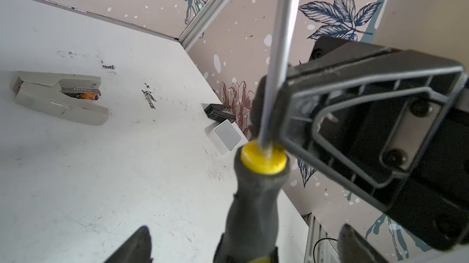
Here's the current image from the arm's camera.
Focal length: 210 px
**Judging by the image, how wide do you think the pale stapler located at (61,97) is (mm)? No need to be exact.**
approximately 59 millimetres

**The pale stapler located at (61,97) is how far from the camera (mm)? No need to be exact.**
approximately 285 millimetres

